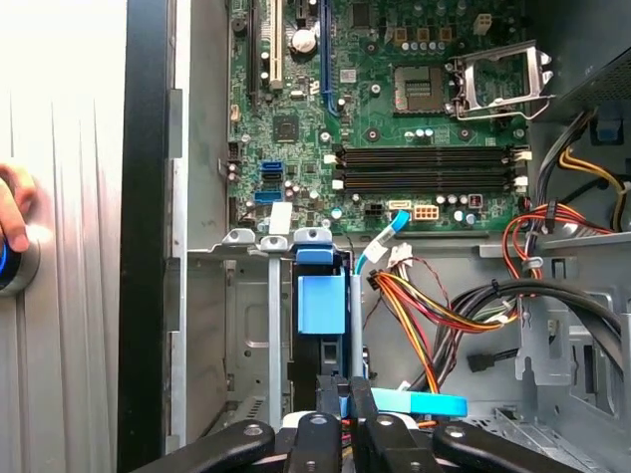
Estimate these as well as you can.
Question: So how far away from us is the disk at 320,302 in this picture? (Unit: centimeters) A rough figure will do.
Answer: I'd estimate 18 cm.

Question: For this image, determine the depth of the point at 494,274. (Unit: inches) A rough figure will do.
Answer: That's 13 in.

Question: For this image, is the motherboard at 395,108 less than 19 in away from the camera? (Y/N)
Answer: Y

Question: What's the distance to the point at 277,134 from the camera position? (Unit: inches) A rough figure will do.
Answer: Looks like 13 in.

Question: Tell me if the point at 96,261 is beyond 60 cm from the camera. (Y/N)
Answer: N

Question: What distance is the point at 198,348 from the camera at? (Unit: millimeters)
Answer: Approximately 251 mm.

